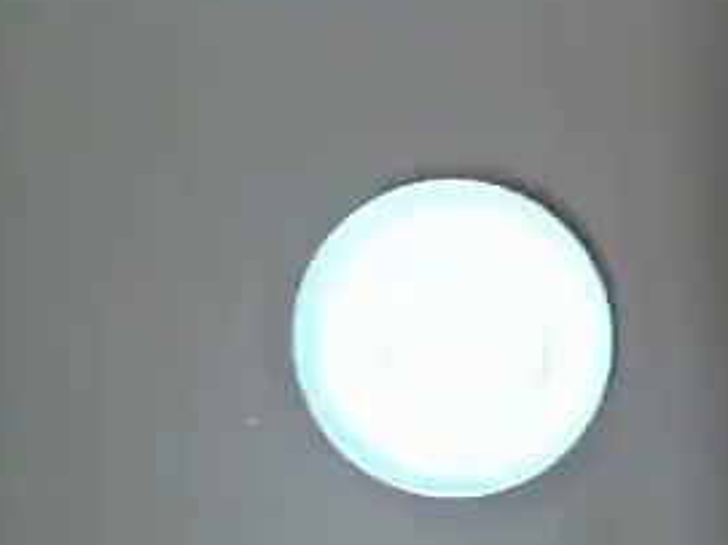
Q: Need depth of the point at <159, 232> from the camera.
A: The camera is 26.1 inches from the point at <159, 232>.
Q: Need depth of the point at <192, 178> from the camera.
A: The camera is 25.9 inches from the point at <192, 178>.
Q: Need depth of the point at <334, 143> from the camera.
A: The camera is 25.3 inches from the point at <334, 143>.
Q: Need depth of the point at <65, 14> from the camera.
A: The camera is 26.7 inches from the point at <65, 14>.
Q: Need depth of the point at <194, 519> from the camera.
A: The camera is 25.7 inches from the point at <194, 519>.
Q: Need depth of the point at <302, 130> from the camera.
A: The camera is 25.4 inches from the point at <302, 130>.
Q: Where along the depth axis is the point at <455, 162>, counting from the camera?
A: 24.6 inches.
